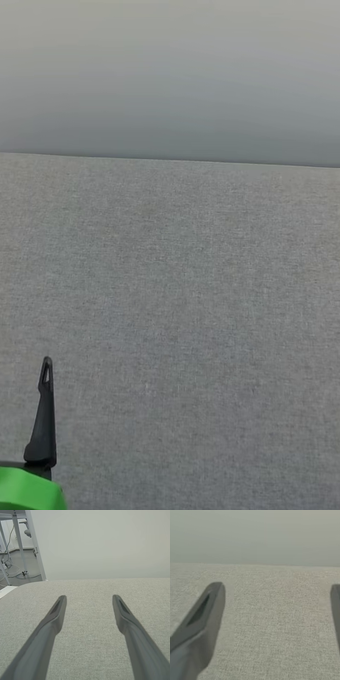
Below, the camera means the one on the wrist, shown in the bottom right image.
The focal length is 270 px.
Q: How far is pixel (x=275, y=635) from where the picture was taken, in metres? Answer in a sentence.
A: It's roughly 0.31 m from the lens.
Q: From this vantage point, how far off is pixel (x=272, y=587), in metres? Answer in a sentence.
A: It's 0.41 m away.
Q: Which is at less depth: pixel (x=229, y=660) or pixel (x=268, y=610)? Tell me briefly.
A: Looks like pixel (x=229, y=660).
Q: Along the viewing direction, how far away is pixel (x=246, y=579), in metres? Answer in a sentence.
A: That's 0.44 m.
Q: Judge whether pixel (x=260, y=550) lies more than 0.4 m away from the camera. (yes/no)
A: Yes.
Q: Is pixel (x=220, y=510) at less than 0.49 m from the camera? (yes/no)
A: No.
